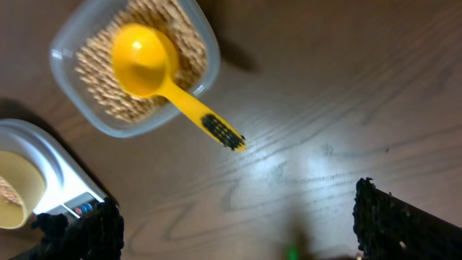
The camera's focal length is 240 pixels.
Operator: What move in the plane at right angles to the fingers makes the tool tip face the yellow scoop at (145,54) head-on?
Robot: left: 0.080 m, up: 0.043 m
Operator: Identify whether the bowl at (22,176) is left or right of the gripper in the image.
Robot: left
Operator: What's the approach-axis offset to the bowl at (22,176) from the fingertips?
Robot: 0.187 m
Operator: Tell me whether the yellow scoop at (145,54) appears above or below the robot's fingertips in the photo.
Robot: above
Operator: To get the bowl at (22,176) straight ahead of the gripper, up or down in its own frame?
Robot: down
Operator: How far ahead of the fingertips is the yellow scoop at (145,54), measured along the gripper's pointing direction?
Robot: 0.157 m
